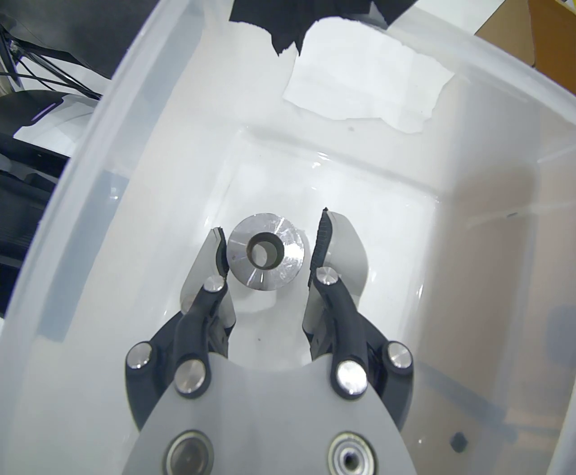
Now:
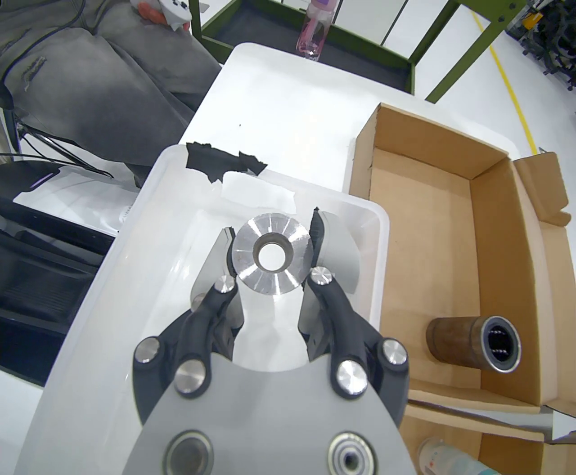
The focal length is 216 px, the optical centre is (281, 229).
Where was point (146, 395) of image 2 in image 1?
on the gripper
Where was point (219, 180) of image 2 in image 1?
[296, 46]
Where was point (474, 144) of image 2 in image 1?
out of view
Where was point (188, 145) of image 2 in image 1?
out of view
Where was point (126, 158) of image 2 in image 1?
hidden
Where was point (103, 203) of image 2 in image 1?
hidden
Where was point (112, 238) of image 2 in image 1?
[127, 181]
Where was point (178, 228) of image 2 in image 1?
[210, 156]
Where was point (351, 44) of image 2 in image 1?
out of view
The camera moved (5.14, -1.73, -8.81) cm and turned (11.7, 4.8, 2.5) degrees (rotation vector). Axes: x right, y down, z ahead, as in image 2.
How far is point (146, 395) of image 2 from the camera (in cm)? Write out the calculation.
Match in image 1: it moves with the camera, so can't triangulate
Depth ≈ 6.0 cm
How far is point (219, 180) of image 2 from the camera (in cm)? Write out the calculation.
Match in image 1: (296, 46)
Lens distortion: too large to triangulate
Depth ≈ 19.7 cm
